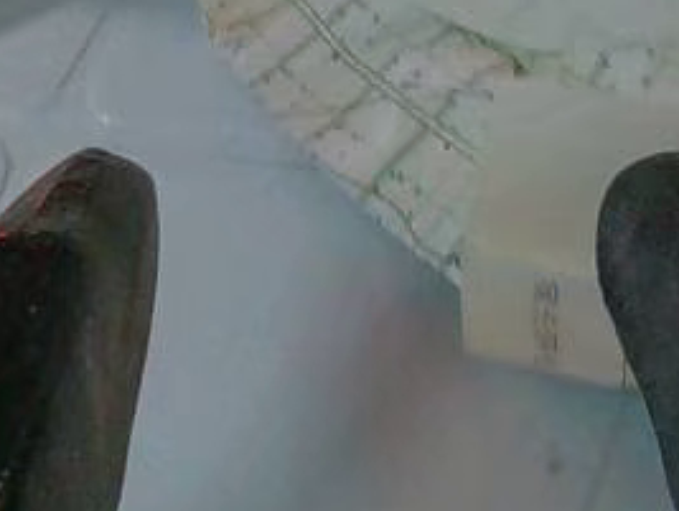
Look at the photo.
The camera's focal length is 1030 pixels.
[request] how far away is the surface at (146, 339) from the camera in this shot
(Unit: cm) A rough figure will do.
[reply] 10 cm.
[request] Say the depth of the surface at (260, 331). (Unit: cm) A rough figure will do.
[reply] 14 cm.
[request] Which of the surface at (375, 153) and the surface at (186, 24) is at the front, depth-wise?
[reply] The surface at (375, 153).
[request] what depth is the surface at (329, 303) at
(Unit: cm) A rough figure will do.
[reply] 14 cm.
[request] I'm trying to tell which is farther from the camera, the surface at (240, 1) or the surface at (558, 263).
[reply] The surface at (240, 1).
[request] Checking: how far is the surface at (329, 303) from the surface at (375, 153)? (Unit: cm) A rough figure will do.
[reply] 2 cm.
